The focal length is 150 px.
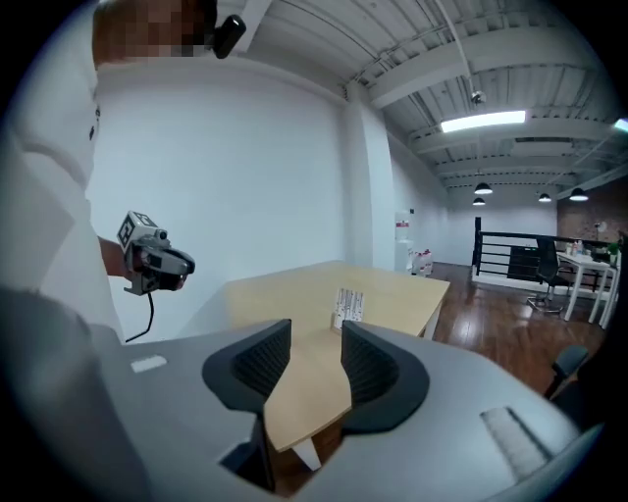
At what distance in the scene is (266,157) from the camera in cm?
103.1

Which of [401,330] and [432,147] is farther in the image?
[432,147]

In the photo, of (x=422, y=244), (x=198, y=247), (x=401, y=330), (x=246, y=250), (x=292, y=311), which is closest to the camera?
(x=401, y=330)

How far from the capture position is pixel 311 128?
123.1cm

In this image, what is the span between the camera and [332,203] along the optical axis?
1.453 meters

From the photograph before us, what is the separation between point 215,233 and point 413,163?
3991mm

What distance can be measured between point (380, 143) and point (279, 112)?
1.219 m

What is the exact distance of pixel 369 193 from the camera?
1.437m

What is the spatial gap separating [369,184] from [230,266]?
58.28 inches

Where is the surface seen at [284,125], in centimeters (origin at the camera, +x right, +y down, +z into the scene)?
(-26.9, -108.6, 107.2)

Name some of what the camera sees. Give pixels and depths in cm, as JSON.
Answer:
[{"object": "card", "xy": [348, 304], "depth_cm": 42.7}]

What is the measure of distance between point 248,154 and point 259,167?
128mm

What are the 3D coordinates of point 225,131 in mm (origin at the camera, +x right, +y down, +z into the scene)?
(-655, -853, 822)

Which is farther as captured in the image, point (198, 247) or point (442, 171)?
point (442, 171)

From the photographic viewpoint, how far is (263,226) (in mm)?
1081

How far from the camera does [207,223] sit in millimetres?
854

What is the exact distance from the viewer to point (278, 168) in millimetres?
1097

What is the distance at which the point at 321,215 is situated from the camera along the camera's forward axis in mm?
1385
